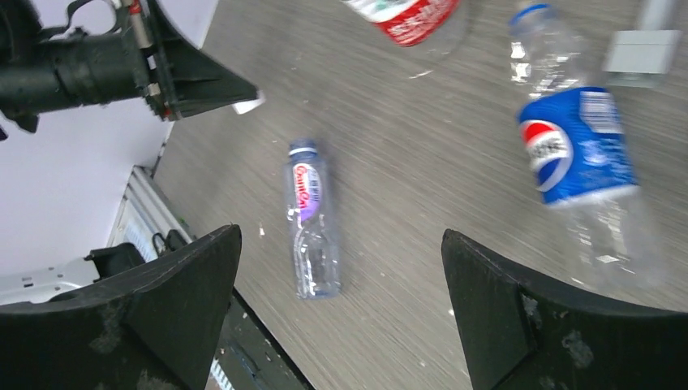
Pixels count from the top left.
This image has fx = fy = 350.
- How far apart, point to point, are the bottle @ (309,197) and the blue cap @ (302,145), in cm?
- approx 6.6 cm
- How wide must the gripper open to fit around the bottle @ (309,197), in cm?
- I'd put it at 5.0 cm.
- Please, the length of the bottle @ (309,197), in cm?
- I'd put the bottle @ (309,197) at 18.1 cm.
